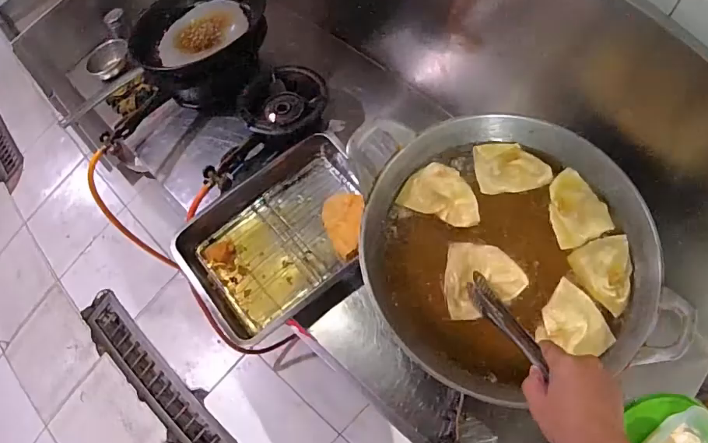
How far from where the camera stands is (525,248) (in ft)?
2.270

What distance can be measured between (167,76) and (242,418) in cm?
106.7

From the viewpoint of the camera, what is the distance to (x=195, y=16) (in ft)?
3.539

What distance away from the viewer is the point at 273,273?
3.010 ft

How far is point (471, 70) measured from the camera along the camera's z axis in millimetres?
1113

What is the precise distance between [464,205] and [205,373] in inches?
45.69

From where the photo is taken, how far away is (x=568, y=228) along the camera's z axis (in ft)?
2.318

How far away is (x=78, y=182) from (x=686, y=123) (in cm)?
225.8

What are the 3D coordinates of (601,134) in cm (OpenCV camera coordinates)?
(53.2, -21.5, 95.1)

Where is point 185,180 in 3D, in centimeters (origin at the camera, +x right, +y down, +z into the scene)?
(-37.8, -10.4, 103.4)

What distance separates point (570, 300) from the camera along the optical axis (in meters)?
0.651

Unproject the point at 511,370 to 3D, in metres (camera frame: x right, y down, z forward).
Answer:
(0.218, 0.203, 0.616)

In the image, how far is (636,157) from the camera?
2.948 ft

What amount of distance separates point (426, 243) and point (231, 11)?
0.777m

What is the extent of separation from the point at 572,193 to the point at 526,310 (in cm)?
23.1

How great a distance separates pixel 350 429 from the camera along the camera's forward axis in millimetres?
1375

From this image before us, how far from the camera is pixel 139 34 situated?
1104 mm

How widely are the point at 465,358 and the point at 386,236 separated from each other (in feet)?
0.694
